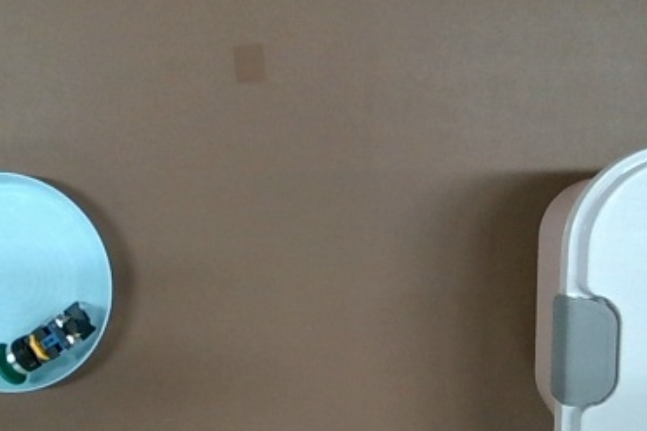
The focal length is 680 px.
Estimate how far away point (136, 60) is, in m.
0.541
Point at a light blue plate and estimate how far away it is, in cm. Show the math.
Position in the image: (0, 250)
Endpoints: (5, 173), (5, 391)
Span in the image = 391 - 173 = 218 px
Real span ≈ 18.2 cm
Depth = focal length * real span / span in the image = 680 * 18.2 / 218 = 56.8 cm
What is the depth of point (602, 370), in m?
0.387
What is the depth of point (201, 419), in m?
0.575
